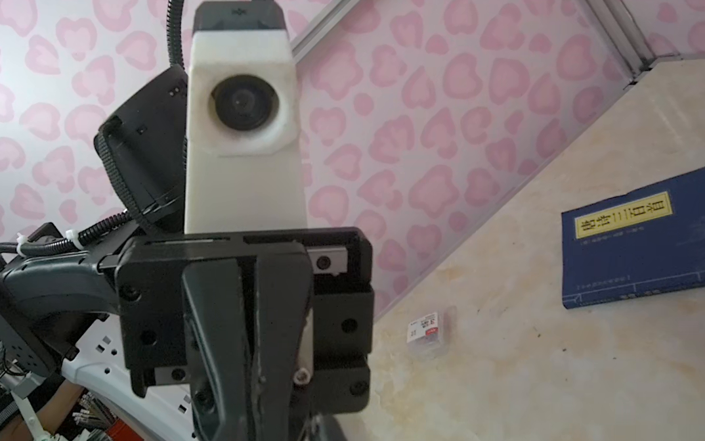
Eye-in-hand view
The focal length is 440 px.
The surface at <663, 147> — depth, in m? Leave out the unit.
0.614

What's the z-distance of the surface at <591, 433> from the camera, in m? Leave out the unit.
0.428

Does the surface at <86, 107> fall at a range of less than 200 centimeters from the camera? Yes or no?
Yes.

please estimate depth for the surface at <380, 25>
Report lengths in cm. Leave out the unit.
72.4

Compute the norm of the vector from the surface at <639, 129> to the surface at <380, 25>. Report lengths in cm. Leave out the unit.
38.6

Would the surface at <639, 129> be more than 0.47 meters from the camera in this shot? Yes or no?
Yes.

